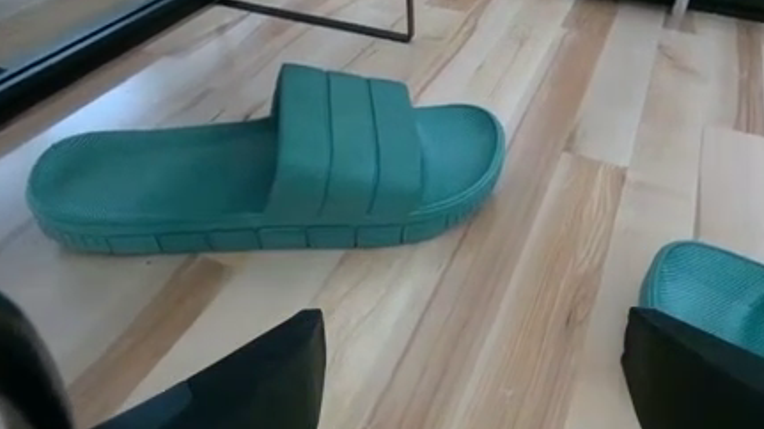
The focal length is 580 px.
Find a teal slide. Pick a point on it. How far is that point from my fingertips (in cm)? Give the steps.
Where the fingertips would meet: pixel (477, 335), depth ≈ 11.0 cm
Teal slide: pixel (362, 169), depth ≈ 28.6 cm
Forward = object depth − fingertip depth = 28.6 − 11.0 = 17.6 cm
Right of the fingertips ≈ -4.1 cm
Down from the fingertips ≈ -5.2 cm
Total distance = √(forward² + right² + down²) = √(17.6² + (-4.1)² + (-5.2)²) = 18.8 cm
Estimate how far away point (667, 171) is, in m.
0.375
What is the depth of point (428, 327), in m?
0.277
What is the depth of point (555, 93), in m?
0.444
